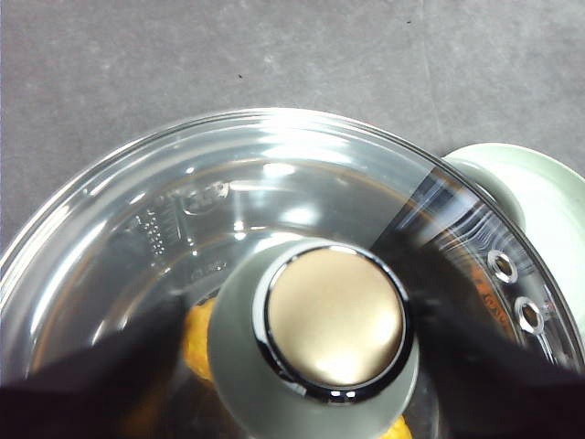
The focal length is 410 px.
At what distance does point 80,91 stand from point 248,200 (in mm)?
254

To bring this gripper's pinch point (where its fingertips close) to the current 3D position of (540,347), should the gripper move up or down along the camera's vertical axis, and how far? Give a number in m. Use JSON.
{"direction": "down", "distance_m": 0.031}

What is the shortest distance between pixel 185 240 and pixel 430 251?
13.2 cm

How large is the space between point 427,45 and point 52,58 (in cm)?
39.9

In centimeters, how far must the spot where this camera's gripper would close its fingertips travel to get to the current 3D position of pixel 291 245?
2.0

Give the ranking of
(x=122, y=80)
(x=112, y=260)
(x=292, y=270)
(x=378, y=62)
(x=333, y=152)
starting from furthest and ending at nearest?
(x=378, y=62)
(x=122, y=80)
(x=333, y=152)
(x=112, y=260)
(x=292, y=270)

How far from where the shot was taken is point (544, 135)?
1.476ft

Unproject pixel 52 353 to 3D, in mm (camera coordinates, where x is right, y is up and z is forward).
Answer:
(-103, -56, 174)

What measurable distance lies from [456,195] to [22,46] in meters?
0.416

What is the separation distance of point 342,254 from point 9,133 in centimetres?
34.9

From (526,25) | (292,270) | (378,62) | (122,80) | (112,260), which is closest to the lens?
(292,270)

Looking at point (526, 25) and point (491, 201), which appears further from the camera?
point (526, 25)

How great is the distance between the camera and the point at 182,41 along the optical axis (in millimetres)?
430

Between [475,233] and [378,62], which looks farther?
[378,62]

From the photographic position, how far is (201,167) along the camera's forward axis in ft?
0.683

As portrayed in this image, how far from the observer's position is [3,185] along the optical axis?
1.067ft

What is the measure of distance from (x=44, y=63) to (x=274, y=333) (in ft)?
1.315

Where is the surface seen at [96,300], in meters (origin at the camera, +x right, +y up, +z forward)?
(-0.095, -0.038, 0.196)

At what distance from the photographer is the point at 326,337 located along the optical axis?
112 mm

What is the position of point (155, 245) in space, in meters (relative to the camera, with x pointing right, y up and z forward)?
(-0.074, -0.013, 0.215)

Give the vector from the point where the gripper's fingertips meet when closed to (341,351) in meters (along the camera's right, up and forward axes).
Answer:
(0.011, -0.008, -0.021)

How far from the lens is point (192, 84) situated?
40.4 centimetres

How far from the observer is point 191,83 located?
404 mm

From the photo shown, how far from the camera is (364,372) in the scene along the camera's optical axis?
110 millimetres

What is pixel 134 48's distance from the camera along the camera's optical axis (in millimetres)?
415

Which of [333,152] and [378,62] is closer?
[333,152]

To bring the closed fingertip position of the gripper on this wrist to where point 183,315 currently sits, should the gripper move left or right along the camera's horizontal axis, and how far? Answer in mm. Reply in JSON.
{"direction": "left", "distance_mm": 34}
